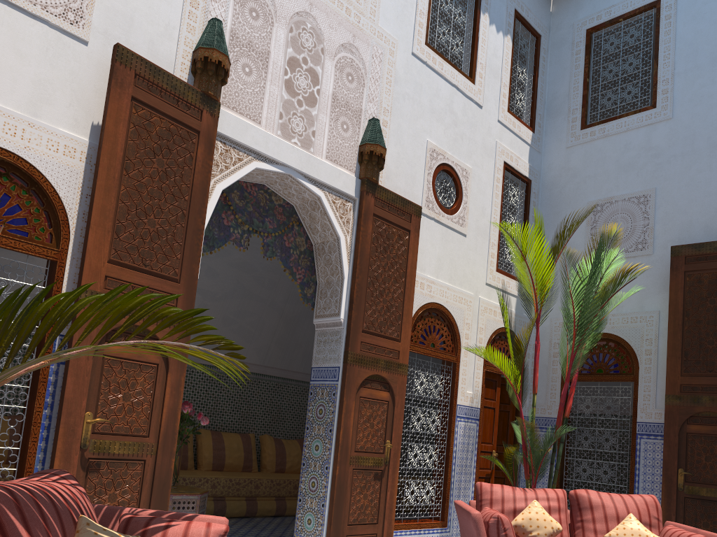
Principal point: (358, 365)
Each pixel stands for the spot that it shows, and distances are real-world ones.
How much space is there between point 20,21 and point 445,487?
3.75 metres

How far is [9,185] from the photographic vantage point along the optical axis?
2558 mm

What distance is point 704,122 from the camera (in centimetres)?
473

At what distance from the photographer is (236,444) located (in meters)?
5.73

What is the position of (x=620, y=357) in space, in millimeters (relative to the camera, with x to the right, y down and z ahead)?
(2108, -61, 4931)

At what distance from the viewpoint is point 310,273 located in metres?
4.06

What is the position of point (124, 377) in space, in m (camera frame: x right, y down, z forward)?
(-1.07, 0.05, 2.79)

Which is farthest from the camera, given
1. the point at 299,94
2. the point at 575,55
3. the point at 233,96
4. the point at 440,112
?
the point at 575,55

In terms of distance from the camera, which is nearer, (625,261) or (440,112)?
(440,112)

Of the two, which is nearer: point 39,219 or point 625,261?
point 39,219

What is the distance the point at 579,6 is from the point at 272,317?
4.13m

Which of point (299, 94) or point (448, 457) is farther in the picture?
point (448, 457)

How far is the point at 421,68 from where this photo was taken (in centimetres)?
447

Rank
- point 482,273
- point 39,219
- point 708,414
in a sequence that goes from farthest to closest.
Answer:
1. point 482,273
2. point 708,414
3. point 39,219

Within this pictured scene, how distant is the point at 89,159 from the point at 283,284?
12.1ft

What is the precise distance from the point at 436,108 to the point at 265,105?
5.39ft

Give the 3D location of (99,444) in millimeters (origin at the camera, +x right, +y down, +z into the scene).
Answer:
(-1142, 348, 2699)

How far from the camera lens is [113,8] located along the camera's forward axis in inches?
113

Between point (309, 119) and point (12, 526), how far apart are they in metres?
2.89

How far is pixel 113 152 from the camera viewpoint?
274 cm

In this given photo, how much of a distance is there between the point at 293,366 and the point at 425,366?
223cm

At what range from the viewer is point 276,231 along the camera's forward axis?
151 inches

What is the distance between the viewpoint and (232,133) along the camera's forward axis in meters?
3.29
